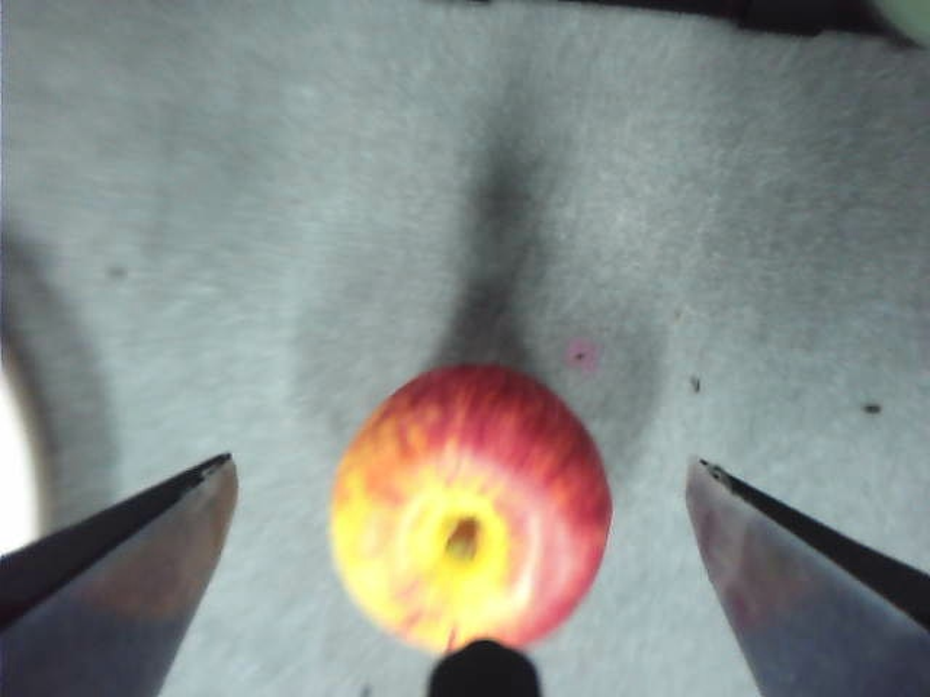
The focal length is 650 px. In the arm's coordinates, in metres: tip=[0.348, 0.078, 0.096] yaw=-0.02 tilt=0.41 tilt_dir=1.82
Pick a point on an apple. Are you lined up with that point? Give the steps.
Apple: at (468, 508)
Going straight down, the gripper lands at: (483, 460)
Gap right in the picture ≈ -0.004 m
Gap up in the picture ≈ -0.012 m
Picture right, in the arm's axes = (cos(yaw), sin(yaw)) = (cos(-0.02), sin(-0.02)) = (1.000, -0.020)
Picture up, in the arm's axes = (-sin(yaw), cos(yaw)) = (0.020, 1.000)
Move = gap right × picture right + gap up × picture up = -0.004 × (1.000, -0.020) + (-0.012) × (0.020, 1.000) = (-0.004, -0.012) m
Target = tip + move = (0.348, 0.078) + (-0.004, -0.012) = (0.344, 0.066) m
Distance to move = √((-0.004)² + (-0.012)²) = 0.013 m
Lined up (within 0.02 m)? 0.013 < 0.02, so yes
